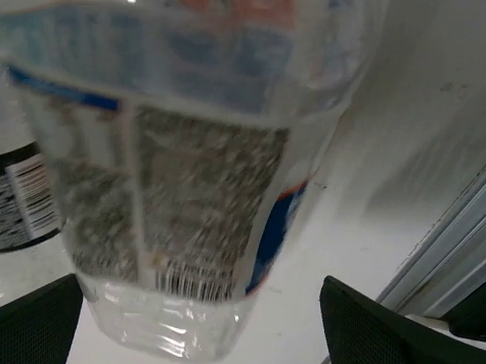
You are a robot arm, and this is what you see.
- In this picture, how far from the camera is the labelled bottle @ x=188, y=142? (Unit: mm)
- 72 mm
